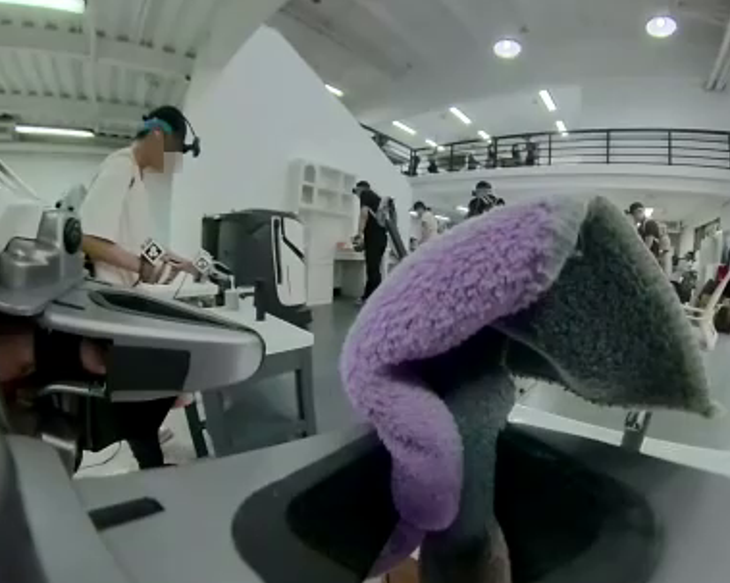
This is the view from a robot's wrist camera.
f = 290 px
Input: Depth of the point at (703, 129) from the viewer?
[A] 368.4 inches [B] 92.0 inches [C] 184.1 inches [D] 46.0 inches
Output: [B]
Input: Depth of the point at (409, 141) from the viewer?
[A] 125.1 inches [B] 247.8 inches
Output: [B]
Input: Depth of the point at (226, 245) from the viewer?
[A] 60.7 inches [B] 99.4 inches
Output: [B]
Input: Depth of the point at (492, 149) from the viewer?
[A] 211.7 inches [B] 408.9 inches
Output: [A]
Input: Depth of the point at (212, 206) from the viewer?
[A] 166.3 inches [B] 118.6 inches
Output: [B]
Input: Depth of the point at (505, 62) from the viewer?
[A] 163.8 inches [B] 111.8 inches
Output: [A]
